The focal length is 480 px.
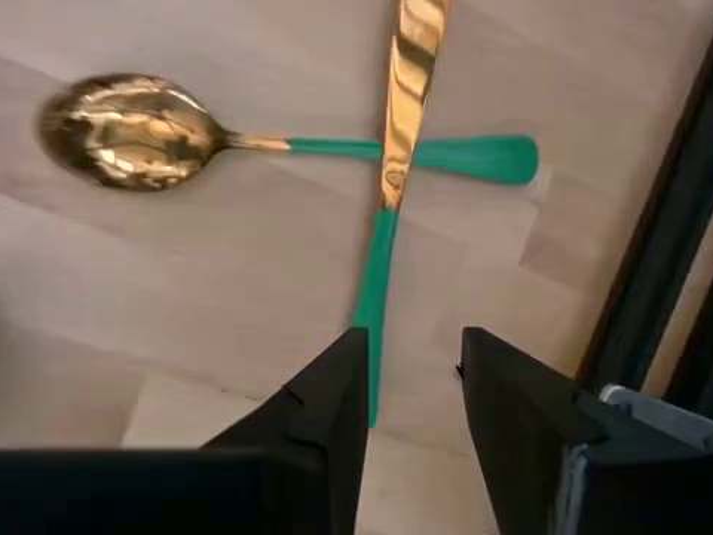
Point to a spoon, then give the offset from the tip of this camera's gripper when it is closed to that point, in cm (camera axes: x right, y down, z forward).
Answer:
[138,133], offset (-9.7, -6.9, 7.6)

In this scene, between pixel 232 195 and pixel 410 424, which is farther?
pixel 410 424

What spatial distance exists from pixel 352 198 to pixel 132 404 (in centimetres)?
12.8

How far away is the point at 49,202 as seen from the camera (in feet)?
0.63

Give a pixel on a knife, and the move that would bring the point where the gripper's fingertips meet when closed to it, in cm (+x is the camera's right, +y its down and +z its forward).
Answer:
(395, 149), offset (0.3, -6.9, 9.8)

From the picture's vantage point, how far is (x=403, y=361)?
0.732 feet

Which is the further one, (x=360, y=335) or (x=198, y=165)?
(x=198, y=165)

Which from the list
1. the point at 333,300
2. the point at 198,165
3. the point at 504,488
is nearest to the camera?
the point at 504,488

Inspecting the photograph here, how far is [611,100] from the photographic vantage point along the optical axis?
22.4cm

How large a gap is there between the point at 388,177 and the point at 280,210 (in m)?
0.05

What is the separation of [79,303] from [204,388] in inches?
2.40

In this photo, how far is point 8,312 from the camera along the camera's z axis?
0.20 metres

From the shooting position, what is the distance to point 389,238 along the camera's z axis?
0.701 feet

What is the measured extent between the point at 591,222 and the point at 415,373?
0.11 metres

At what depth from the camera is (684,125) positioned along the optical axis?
229 mm

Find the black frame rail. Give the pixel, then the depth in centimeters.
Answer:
(688, 199), 22.3 centimeters

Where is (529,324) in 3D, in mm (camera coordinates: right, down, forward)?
(84, 28, 231)

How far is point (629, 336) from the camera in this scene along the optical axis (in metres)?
0.23

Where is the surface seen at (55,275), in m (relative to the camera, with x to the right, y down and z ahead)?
(-0.120, 0.003, 0.196)

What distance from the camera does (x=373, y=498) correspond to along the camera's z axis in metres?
0.23
